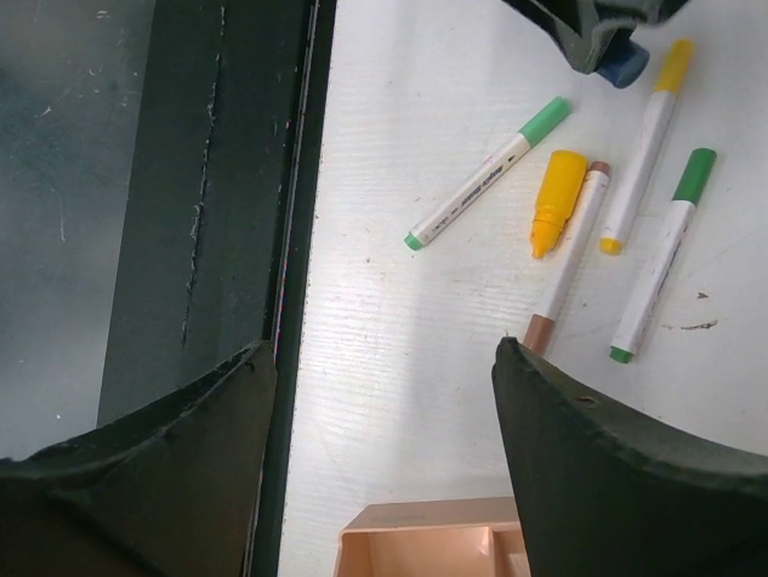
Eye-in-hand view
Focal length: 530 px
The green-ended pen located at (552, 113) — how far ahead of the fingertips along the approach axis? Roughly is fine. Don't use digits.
one hundred eighty-nine millimetres
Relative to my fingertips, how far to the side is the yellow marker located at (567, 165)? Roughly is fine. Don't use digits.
right: one hundred millimetres
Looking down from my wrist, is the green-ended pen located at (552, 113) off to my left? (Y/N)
N
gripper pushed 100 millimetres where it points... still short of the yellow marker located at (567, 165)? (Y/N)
Y
